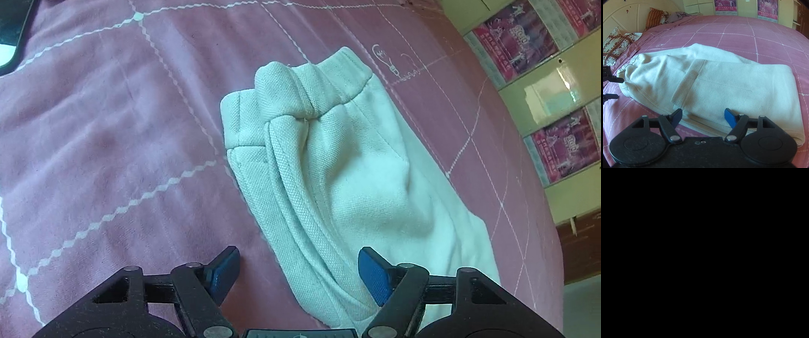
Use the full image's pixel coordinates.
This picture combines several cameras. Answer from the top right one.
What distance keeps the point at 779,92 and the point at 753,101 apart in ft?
0.215

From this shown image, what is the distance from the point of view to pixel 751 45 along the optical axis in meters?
0.319

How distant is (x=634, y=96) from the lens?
0.199 metres

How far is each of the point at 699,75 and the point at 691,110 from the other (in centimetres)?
8.2

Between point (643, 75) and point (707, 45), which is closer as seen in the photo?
point (643, 75)

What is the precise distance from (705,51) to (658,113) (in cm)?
21.4

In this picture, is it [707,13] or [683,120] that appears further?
[707,13]

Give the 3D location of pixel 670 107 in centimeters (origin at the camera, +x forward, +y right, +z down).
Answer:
(18.0, -6.7, 3.9)

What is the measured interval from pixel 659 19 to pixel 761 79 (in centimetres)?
121.0

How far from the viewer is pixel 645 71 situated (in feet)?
0.865

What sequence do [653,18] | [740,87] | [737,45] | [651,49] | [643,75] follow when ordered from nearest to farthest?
[740,87], [643,75], [737,45], [651,49], [653,18]

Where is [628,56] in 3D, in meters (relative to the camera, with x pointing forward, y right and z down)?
(0.472, -0.520, -0.215)

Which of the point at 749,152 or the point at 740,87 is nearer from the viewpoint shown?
the point at 749,152

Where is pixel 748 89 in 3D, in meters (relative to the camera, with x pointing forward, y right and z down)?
(0.172, 0.086, 0.003)

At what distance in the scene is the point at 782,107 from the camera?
0.130 meters

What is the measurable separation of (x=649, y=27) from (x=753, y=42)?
40.48 inches

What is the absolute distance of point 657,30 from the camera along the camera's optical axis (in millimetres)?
690

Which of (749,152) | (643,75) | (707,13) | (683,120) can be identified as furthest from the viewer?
(707,13)

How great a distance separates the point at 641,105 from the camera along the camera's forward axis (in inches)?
7.66

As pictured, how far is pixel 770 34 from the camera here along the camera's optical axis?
0.391 m

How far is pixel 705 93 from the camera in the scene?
18.2cm

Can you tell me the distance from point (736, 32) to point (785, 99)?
1.394 feet

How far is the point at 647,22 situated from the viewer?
0.743 metres
